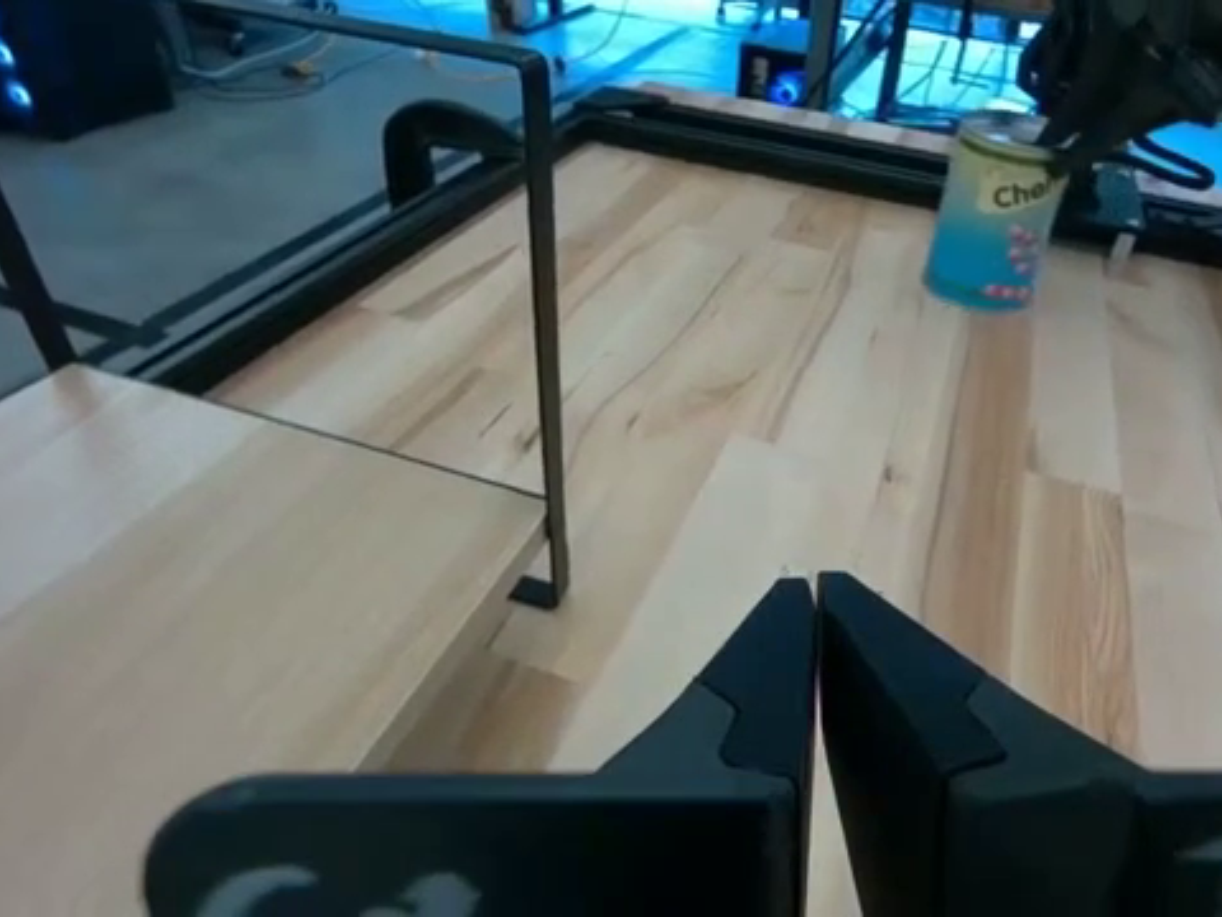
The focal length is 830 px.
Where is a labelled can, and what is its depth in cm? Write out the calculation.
Location: (999, 194)
Endpoints: (977, 306), (1020, 114)
Span in pixels = √((1020 - 977)² + (306 - 114)²) = 197 px
True span ≈ 10.8 cm
Distance from the camera = focal length · true span / span in pixels = 830 · 10.8 / 197 = 45.5 cm
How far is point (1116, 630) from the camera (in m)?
0.307
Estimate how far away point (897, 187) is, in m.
0.613
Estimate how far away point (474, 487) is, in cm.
27.0
